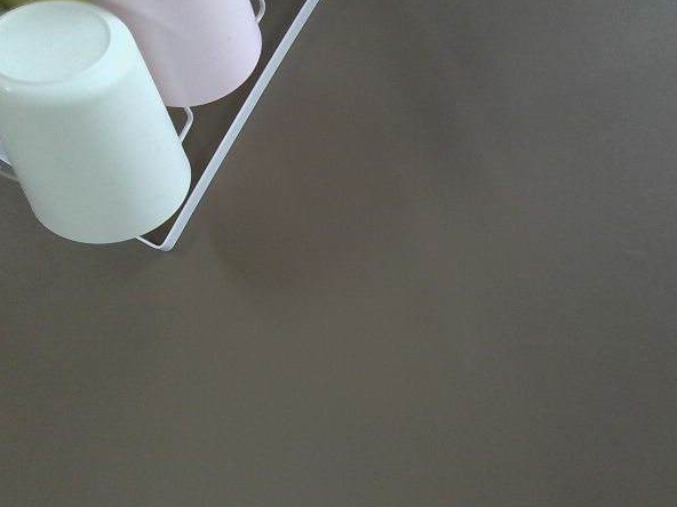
Q: What distance separates the spot at pixel x=462, y=300 from the camera? Reply in plain English.
A: 15.3 inches or so.
Q: Which is nearer in depth, the spot at pixel x=48, y=5 or the spot at pixel x=291, y=188? Reply in plain English.
A: Closer: the spot at pixel x=48, y=5
Q: Find the distance between the spot at pixel x=642, y=165 and the camera. Reply in plain English.
A: Close to 15.5 inches.
Q: Give the depth of the spot at pixel x=347, y=37 relative to the camera. Reply in plain English.
A: Somewhere near 16.7 inches.
Q: Report the depth value at the spot at pixel x=602, y=364. Reply in plain English.
A: I'd say 14.7 inches.
Q: what is distance of the spot at pixel x=79, y=271 to the camera
Reply in plain English.
A: Depth: 16.3 inches.
